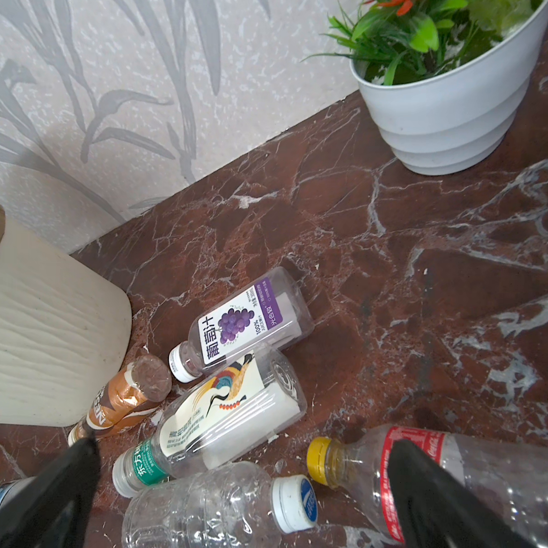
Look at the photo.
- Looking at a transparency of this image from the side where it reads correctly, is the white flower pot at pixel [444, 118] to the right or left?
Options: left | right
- right
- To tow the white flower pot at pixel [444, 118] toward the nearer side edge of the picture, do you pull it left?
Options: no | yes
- no
